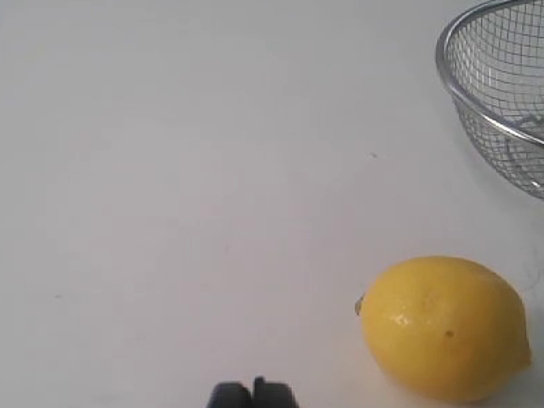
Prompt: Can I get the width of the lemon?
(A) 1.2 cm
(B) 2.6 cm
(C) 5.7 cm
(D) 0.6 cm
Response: (C) 5.7 cm

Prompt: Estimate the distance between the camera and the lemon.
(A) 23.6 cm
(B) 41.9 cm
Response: (A) 23.6 cm

